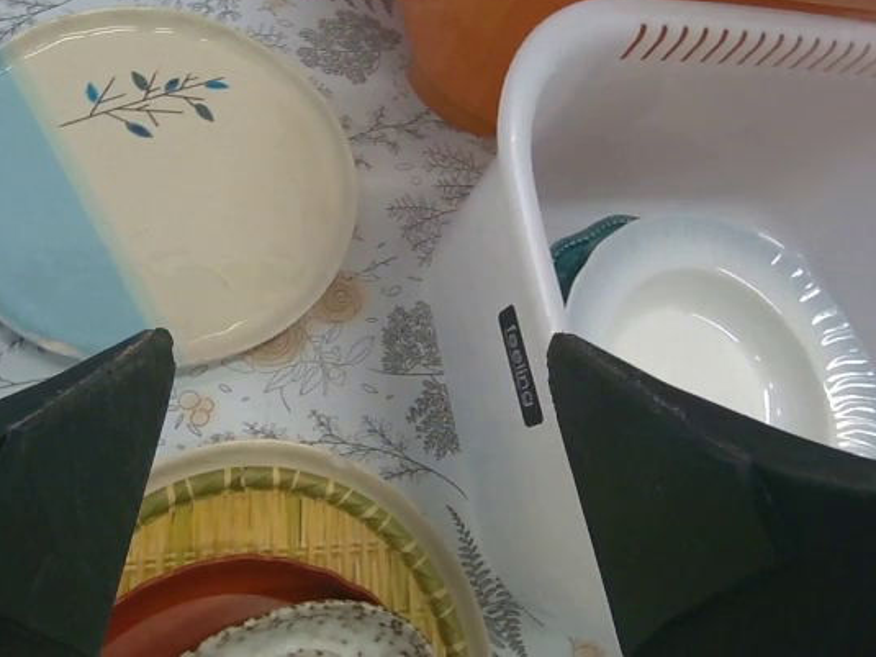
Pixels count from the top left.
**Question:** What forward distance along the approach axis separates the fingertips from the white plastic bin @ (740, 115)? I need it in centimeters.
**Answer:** 20.1 centimeters

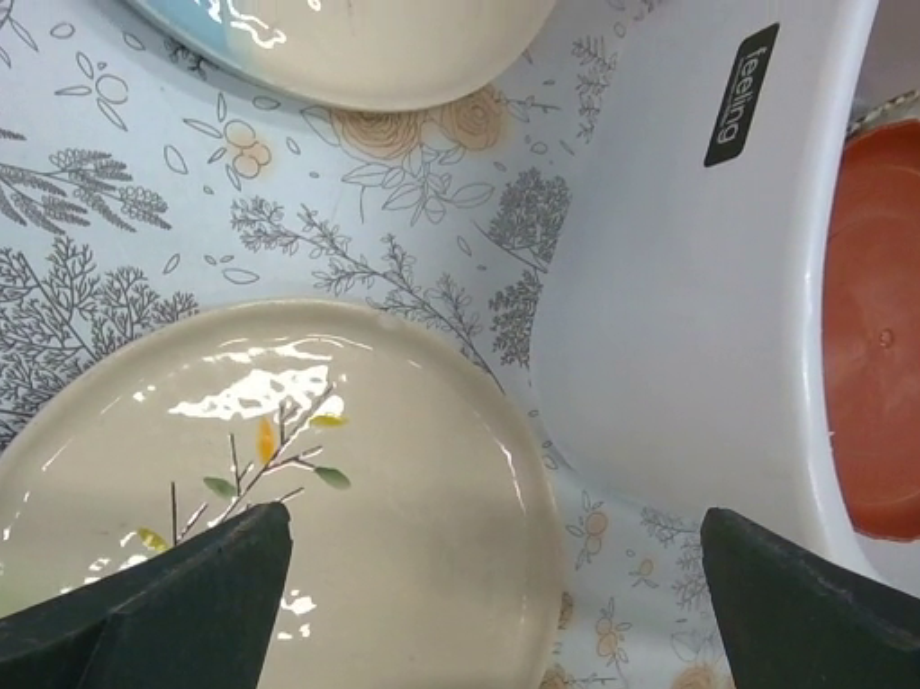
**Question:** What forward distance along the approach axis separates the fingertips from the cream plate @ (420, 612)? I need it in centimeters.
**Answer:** 4.0 centimeters

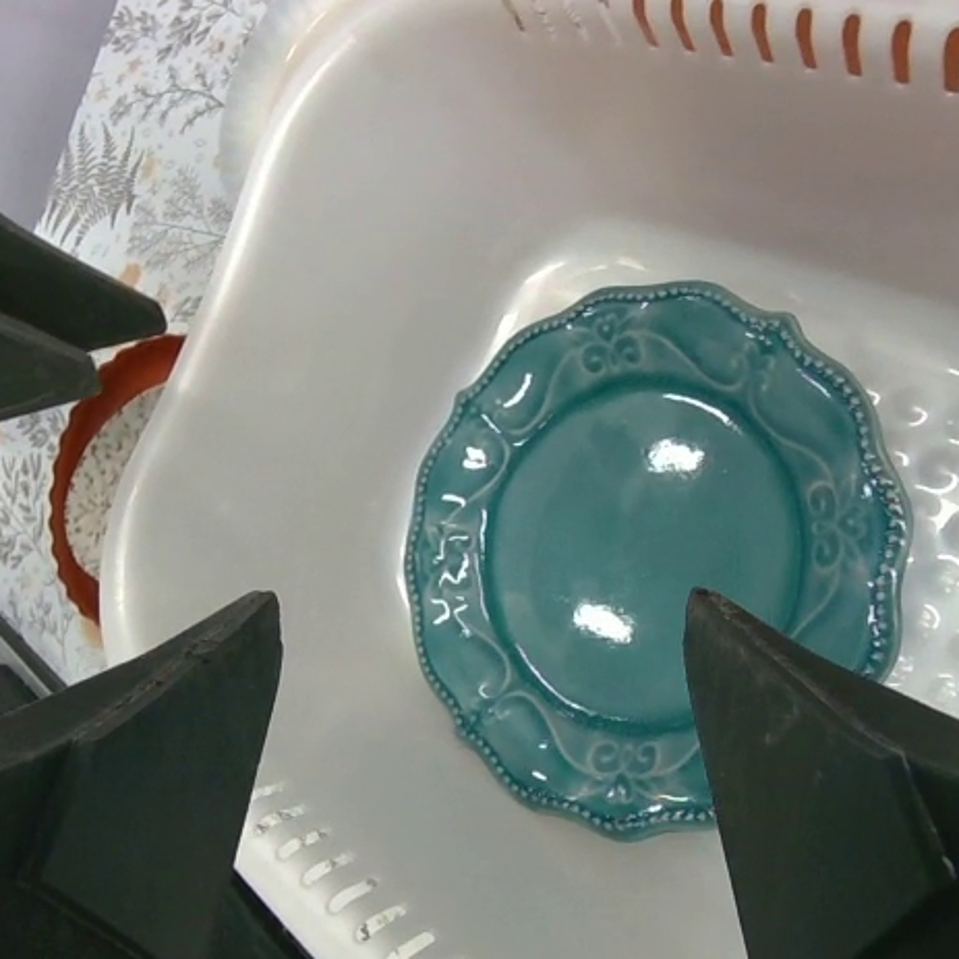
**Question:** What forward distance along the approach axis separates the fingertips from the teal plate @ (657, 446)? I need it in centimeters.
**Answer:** 13.9 centimeters

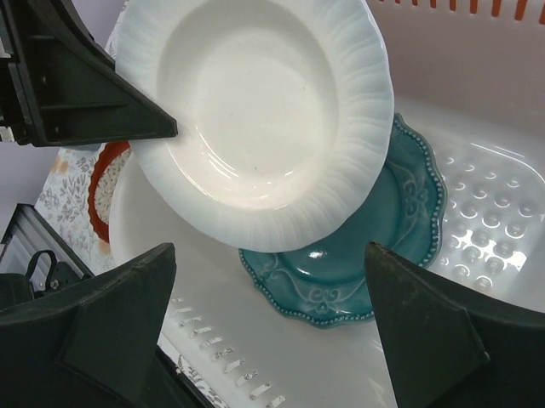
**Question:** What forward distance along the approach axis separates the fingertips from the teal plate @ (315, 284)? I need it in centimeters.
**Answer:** 6.1 centimeters

